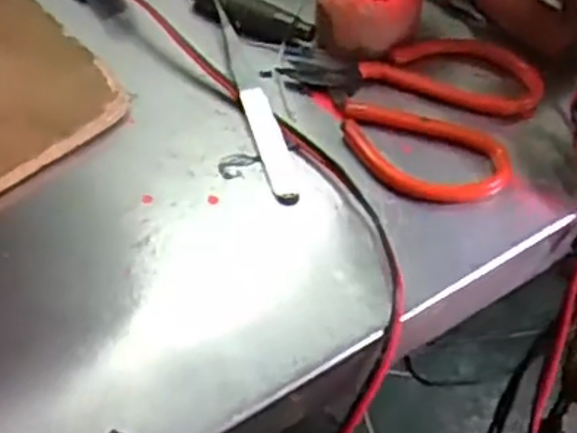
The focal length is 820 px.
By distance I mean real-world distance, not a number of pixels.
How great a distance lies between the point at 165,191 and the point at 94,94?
0.193 ft

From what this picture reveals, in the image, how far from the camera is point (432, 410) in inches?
40.64

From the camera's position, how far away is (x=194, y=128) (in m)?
0.353

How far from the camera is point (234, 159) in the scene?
1.105ft

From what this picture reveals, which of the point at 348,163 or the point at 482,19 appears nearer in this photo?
the point at 348,163

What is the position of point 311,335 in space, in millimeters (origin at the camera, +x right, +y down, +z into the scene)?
(9, 47, 331)

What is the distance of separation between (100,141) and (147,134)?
0.066 ft

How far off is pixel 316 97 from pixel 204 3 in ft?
0.267

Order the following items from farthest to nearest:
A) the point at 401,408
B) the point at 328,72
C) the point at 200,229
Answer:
the point at 401,408 > the point at 328,72 > the point at 200,229

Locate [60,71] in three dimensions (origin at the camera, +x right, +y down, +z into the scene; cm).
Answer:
(-10.1, -6.5, 36.0)

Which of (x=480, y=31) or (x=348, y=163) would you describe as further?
(x=480, y=31)

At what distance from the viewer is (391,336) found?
0.291m

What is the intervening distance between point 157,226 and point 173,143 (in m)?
0.041

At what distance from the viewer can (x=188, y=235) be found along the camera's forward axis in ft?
1.071

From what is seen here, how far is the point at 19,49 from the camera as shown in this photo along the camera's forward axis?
372mm

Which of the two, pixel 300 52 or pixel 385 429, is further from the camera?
pixel 385 429

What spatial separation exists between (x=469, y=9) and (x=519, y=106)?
0.202 feet

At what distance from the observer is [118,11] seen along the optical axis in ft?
1.329

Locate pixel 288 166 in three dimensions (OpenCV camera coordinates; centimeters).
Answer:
(0.0, -2.0, 33.4)

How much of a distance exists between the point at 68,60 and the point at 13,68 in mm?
25

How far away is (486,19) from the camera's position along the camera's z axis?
0.385 m

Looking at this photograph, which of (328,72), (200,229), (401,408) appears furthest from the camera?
(401,408)

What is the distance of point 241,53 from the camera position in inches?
14.56
